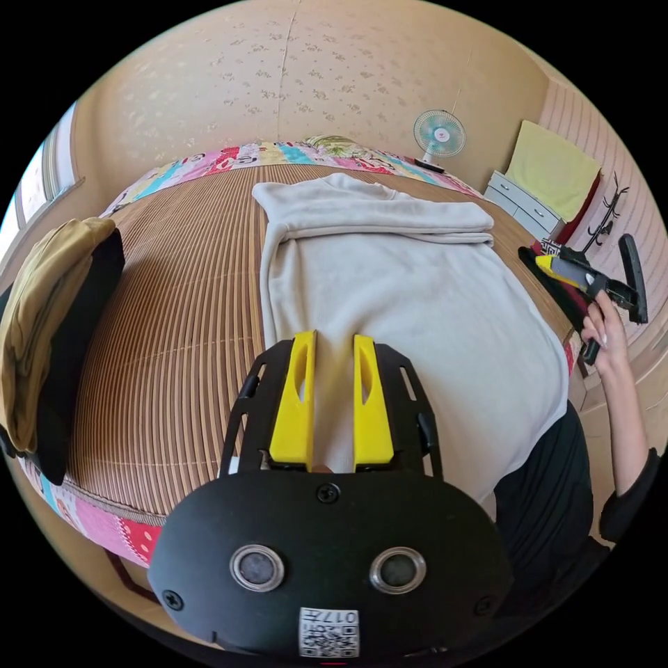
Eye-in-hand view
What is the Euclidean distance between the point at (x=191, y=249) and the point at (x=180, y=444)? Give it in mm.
roughly 268 millimeters

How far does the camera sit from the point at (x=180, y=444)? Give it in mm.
roughly 114 millimeters

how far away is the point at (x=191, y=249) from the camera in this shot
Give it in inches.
roughly 9.0 inches

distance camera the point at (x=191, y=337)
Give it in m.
roughly 0.163 meters

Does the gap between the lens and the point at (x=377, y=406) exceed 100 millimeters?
no

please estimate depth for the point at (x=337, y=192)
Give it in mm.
roughly 309 millimeters

